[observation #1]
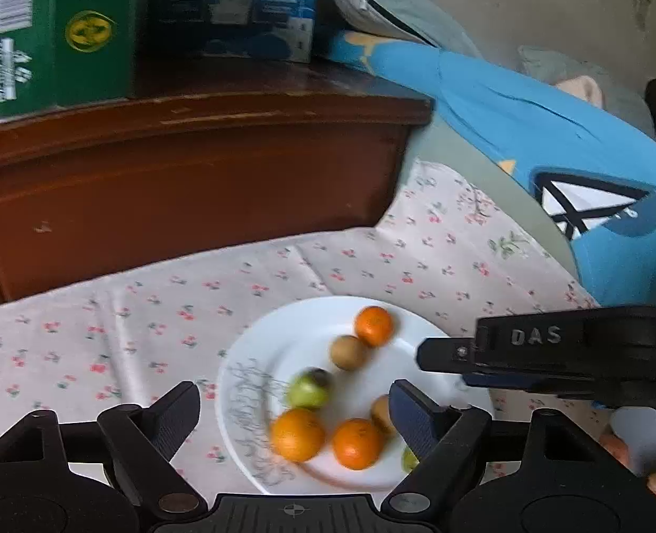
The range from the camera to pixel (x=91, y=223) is 29.9 cm.
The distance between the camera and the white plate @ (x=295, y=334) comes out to 31.5 cm.
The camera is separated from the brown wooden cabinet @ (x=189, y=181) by 33.0 cm.
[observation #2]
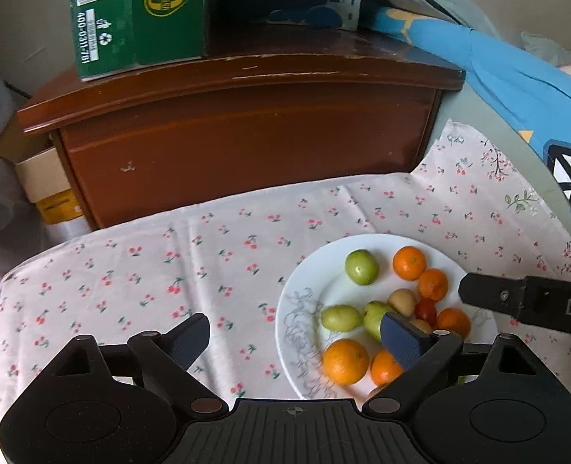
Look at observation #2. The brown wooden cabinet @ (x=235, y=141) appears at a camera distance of 30.1 cm.
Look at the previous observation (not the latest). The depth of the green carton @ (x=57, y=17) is 18.3 cm.
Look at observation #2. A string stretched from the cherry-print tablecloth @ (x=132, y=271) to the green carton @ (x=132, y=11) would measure 23.9 cm.
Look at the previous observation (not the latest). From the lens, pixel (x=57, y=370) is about 24.7 cm away.
